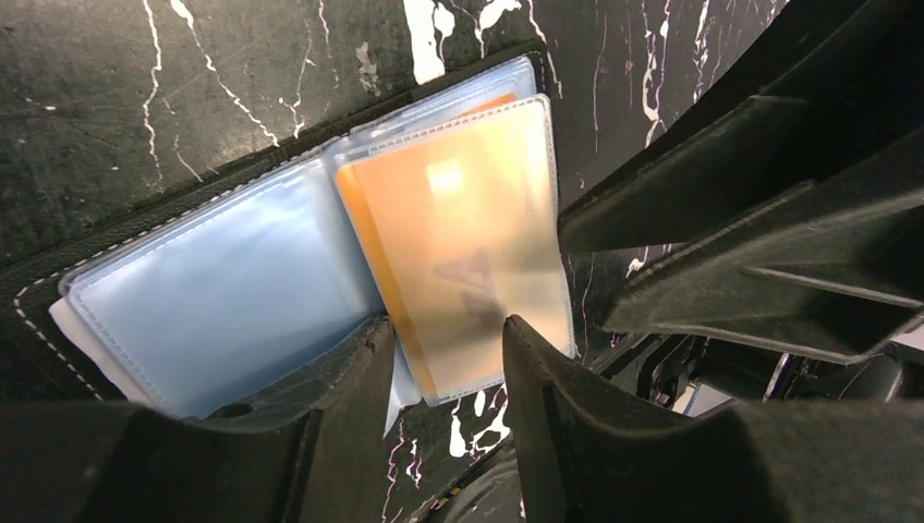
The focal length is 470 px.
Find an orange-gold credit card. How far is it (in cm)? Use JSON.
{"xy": [458, 240], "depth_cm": 13.1}
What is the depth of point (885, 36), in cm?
12.0
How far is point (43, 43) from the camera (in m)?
0.079
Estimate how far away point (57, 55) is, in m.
0.081
